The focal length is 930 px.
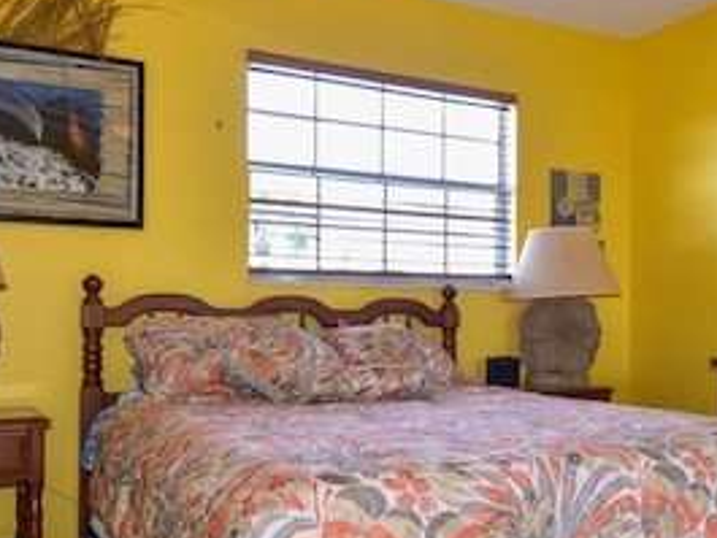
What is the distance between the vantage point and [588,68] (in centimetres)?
498

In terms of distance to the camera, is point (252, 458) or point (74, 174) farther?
point (74, 174)

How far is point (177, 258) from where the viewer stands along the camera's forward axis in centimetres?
405

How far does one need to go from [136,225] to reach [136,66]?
65cm

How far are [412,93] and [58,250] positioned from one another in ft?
5.84

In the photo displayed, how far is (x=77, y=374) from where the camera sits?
3867 mm

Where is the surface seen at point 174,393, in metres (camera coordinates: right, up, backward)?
(-0.64, -0.45, -3.39)

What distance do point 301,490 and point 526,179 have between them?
326 centimetres

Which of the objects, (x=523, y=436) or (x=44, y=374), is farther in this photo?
(x=44, y=374)

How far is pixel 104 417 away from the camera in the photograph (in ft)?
11.7

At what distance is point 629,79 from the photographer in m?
5.08

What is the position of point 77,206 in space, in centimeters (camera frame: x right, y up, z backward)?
(-109, 24, -388)

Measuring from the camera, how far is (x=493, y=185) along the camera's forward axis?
15.6 feet

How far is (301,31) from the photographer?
14.1 feet

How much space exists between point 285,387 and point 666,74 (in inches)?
110

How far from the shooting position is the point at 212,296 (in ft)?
13.4

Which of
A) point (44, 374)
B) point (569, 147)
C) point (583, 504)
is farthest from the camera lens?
point (569, 147)

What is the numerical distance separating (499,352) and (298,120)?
150 cm

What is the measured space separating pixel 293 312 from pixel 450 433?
1.77m

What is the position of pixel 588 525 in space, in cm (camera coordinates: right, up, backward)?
(52, -59, -203)

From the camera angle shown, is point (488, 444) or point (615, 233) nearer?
point (488, 444)

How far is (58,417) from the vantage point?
12.6 ft

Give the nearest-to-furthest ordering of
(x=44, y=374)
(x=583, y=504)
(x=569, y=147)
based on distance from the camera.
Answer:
1. (x=583, y=504)
2. (x=44, y=374)
3. (x=569, y=147)
